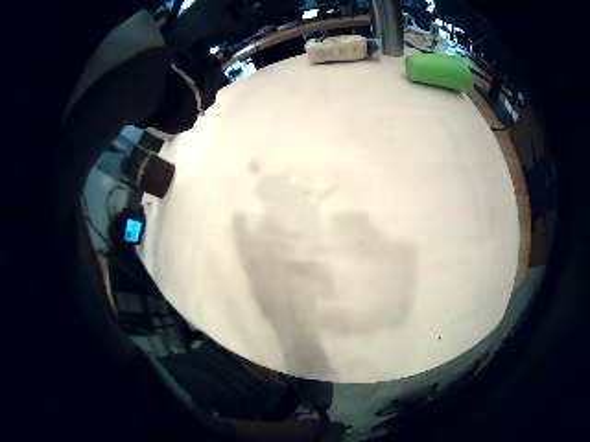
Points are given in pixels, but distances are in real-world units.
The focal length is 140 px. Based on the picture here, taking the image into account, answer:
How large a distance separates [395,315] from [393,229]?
0.07 m

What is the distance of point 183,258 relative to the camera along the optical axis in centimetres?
19.2

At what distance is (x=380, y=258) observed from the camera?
9.8cm

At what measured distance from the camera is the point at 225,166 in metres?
0.22

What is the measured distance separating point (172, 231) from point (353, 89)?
424 mm

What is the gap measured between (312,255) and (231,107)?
393mm

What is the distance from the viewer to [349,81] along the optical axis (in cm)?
18.4

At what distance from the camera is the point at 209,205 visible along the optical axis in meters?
0.20

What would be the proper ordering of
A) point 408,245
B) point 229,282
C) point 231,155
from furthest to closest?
point 231,155 → point 229,282 → point 408,245

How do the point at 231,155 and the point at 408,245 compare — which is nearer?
the point at 408,245

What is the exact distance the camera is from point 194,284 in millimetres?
165

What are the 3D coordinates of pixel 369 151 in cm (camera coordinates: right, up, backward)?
(7.5, 5.2, -13.4)

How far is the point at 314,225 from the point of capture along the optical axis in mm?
130

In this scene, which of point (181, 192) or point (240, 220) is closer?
point (240, 220)

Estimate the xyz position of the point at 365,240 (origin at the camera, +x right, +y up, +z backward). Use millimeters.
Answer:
(56, -32, -108)

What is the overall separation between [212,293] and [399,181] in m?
0.25

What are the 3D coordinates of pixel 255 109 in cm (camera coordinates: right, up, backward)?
(-8.5, 18.5, -24.8)

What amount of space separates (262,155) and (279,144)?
0.03 m

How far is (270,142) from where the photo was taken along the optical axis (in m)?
0.19

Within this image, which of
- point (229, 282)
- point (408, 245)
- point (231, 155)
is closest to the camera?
point (408, 245)

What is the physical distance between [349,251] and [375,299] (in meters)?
0.04

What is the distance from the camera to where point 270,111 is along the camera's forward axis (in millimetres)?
224

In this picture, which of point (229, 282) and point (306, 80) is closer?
point (229, 282)
